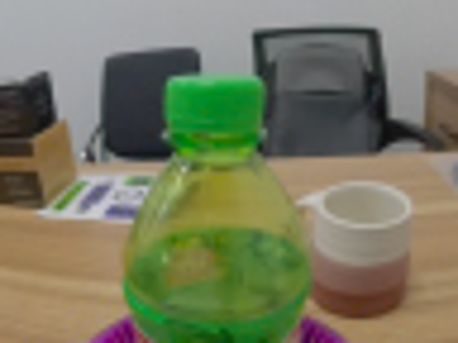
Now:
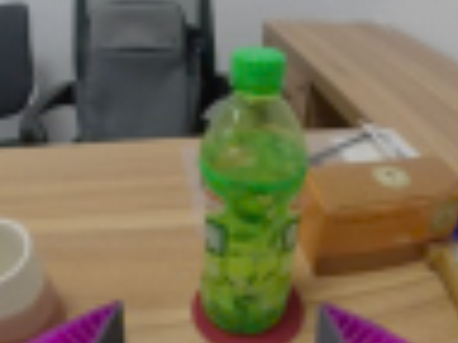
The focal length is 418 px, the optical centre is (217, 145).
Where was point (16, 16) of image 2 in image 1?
[188, 60]
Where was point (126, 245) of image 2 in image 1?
[422, 225]
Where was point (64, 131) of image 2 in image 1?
hidden
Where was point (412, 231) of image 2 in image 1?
out of view
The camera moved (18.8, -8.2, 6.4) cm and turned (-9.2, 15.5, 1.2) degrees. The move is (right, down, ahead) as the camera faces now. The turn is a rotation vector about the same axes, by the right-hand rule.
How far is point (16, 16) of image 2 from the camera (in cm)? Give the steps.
Same point in image 1: (188, 60)
Lens distortion: too large to triangulate
Depth by eye ≈ 120.1 cm
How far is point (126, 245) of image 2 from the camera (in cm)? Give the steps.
Same point in image 1: (422, 225)
Lens distortion: too large to triangulate
Depth by eye ≈ 38.0 cm
